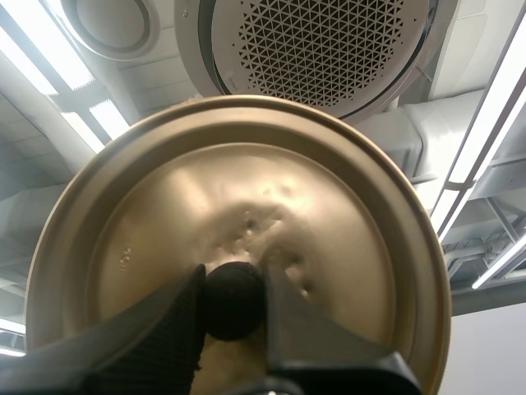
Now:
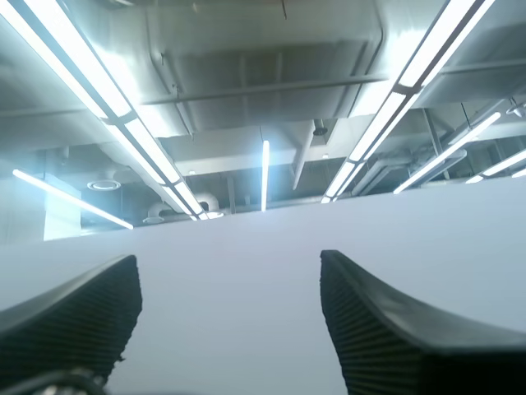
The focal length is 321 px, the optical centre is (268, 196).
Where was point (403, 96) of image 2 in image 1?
[457, 192]
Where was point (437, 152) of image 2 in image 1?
[513, 239]
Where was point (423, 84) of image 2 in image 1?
[475, 178]
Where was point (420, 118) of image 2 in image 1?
[484, 206]
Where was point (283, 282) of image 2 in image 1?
out of view
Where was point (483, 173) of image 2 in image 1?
out of view
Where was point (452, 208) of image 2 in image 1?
[506, 331]
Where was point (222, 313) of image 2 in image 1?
out of view
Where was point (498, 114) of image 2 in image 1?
out of view
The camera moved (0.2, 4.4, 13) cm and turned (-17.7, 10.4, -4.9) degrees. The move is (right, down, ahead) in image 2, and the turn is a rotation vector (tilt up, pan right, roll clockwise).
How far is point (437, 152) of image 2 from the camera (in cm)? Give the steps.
Same point in image 1: (513, 239)
Lens distortion: small
Without the rotation = (513, 239) rotated by (17.7, -10.4, 4.9) degrees = (431, 156)
Parallax in x = 431 − 437 = -6 px, too small to triangulate
Depth by eye ≈ 395.4 cm
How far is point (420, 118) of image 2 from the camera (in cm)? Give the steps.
Same point in image 1: (484, 206)
Lens distortion: small
Without the rotation = (484, 206) rotated by (17.7, -10.4, 4.9) degrees = (415, 124)
Parallax in y = 124 − 118 = 6 px, too small to triangulate
Depth by eye ≈ 391.6 cm
